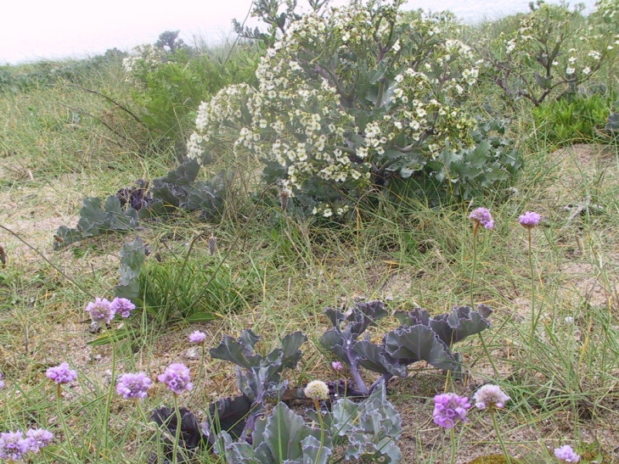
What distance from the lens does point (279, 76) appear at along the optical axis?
2904 millimetres

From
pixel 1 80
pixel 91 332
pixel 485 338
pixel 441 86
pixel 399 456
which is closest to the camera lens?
pixel 399 456

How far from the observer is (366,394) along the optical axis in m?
1.83

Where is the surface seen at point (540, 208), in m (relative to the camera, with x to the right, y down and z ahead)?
(1.25, -0.13, 3.12)

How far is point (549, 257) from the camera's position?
262 cm

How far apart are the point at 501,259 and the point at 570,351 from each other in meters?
0.83

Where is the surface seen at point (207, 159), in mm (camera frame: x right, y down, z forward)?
(-599, -430, 3399)

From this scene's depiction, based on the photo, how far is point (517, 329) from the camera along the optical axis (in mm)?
1888

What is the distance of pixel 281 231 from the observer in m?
2.99

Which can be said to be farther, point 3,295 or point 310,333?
point 3,295

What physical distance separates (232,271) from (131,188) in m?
1.44

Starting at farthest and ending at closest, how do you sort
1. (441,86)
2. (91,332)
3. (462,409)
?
(441,86) → (91,332) → (462,409)

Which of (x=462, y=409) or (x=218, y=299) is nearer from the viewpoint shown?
(x=462, y=409)

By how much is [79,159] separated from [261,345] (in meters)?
3.06

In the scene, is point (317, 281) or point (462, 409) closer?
point (462, 409)

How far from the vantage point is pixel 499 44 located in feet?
15.9

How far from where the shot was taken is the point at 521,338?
194cm

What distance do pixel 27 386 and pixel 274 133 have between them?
1.60 m

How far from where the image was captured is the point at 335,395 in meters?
1.80

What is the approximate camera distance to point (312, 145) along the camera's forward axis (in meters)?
2.86

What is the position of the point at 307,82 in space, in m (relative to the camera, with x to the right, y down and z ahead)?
(-0.01, -0.82, 3.18)

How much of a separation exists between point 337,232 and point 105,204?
136cm

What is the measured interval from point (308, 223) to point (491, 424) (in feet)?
4.76
